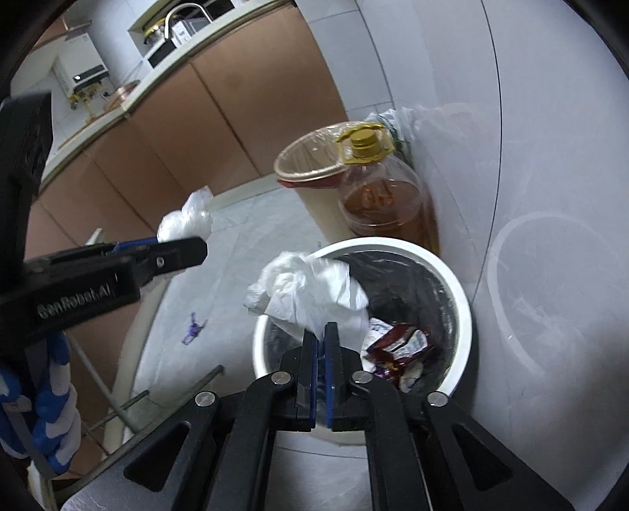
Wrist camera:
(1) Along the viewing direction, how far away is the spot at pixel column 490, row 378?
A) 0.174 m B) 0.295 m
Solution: A
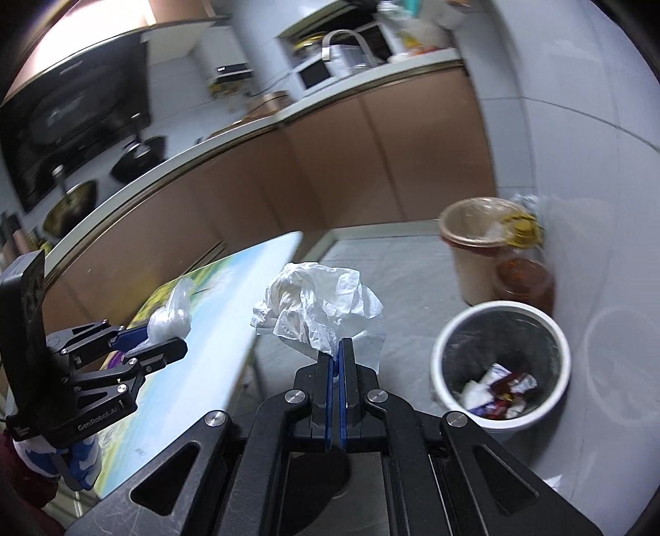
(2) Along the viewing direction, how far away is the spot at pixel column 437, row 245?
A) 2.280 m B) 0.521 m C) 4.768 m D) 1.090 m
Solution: D
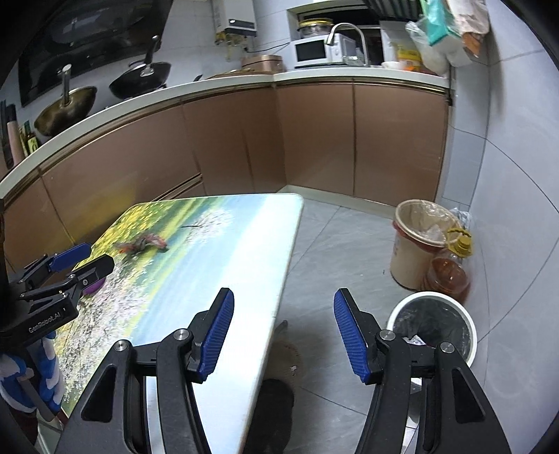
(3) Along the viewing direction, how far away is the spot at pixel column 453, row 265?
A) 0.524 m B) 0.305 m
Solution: A
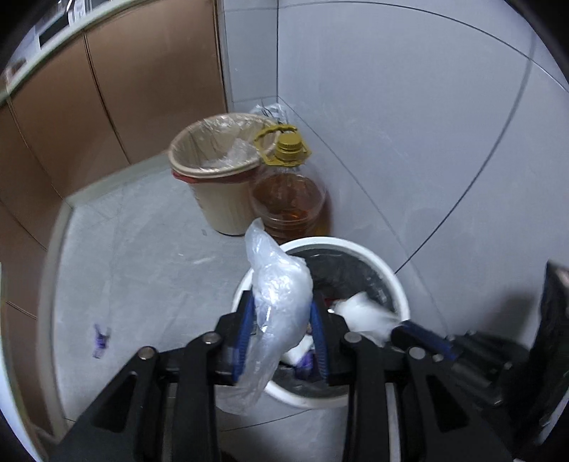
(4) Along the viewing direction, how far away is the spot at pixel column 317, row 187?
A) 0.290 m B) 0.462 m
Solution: B
